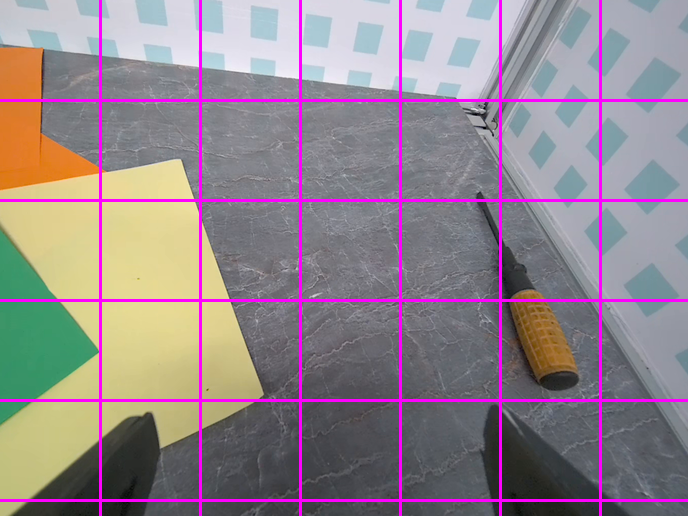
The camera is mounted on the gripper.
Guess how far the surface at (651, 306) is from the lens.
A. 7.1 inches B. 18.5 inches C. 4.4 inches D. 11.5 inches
D
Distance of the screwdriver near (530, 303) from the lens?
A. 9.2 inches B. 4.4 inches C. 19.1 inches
A
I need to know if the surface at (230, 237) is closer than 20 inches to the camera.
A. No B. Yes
B
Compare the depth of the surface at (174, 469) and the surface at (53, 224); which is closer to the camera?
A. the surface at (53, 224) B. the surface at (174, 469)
B
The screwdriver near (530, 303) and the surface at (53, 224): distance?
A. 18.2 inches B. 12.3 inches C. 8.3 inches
B
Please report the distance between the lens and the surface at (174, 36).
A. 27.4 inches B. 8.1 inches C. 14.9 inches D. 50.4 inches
C
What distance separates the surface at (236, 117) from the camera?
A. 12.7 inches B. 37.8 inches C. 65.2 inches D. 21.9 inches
A
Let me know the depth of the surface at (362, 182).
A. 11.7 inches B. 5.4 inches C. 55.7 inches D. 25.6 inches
A
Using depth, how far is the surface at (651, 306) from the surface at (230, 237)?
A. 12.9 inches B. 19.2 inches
A
